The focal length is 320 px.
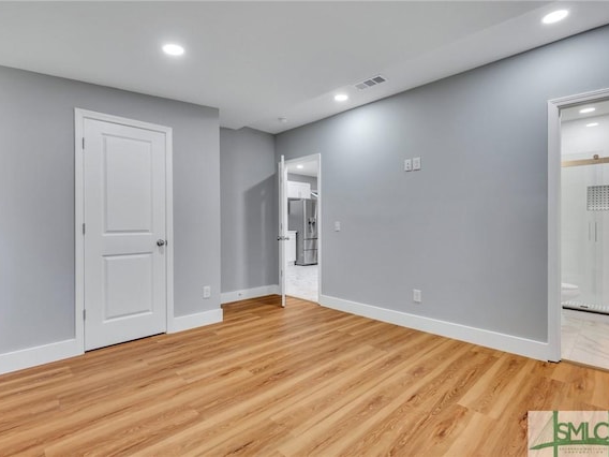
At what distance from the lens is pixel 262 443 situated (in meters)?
1.67

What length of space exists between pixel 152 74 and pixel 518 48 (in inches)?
123

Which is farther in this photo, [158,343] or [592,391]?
[158,343]

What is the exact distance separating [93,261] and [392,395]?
9.09 feet

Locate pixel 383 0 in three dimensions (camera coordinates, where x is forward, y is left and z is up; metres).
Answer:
(1.85, -0.45, 1.32)

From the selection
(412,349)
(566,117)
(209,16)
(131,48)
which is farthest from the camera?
(566,117)

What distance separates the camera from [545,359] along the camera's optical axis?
2.66 metres

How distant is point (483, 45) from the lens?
2.67 meters

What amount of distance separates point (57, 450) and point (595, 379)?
3470 mm

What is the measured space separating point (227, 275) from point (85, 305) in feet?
6.76

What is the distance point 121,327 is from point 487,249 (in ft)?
11.7

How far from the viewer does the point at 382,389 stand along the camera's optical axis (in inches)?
87.7

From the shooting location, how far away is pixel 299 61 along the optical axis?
2559mm

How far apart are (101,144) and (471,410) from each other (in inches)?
143

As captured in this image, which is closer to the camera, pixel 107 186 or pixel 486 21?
pixel 486 21

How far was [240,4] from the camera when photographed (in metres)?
1.85

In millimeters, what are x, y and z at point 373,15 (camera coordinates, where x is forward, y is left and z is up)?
(1983, -426, 1320)

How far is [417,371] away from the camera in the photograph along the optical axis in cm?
251

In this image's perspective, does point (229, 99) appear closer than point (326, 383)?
No

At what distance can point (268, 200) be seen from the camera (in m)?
5.19

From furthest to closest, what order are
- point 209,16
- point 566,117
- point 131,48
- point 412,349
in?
point 566,117 > point 412,349 > point 131,48 > point 209,16

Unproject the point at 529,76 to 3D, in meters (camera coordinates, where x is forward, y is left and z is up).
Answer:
(2.76, -1.90, 1.29)

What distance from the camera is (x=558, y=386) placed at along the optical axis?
7.43 ft
